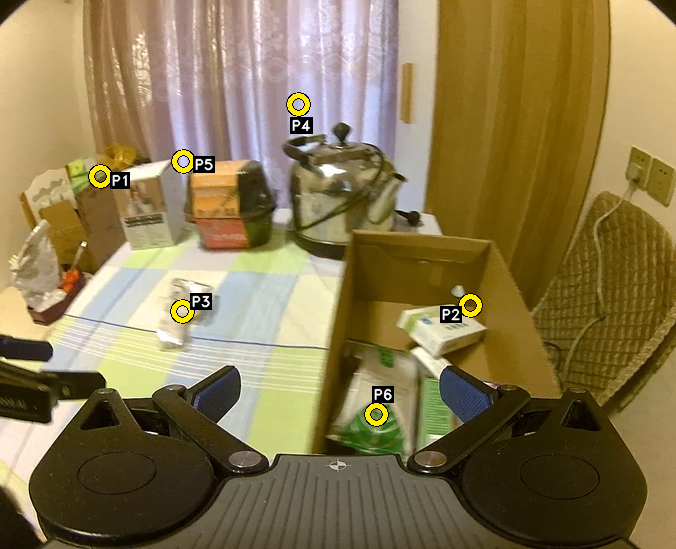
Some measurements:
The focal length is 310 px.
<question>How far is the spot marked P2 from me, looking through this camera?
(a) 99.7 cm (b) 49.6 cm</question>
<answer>b</answer>
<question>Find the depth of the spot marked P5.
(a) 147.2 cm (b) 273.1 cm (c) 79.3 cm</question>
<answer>a</answer>
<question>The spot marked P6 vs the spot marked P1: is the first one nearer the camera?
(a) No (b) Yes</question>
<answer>b</answer>
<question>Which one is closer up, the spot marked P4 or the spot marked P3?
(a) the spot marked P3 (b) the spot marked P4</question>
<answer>a</answer>
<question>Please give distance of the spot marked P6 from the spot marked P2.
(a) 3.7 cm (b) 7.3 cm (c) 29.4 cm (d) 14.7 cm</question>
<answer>c</answer>
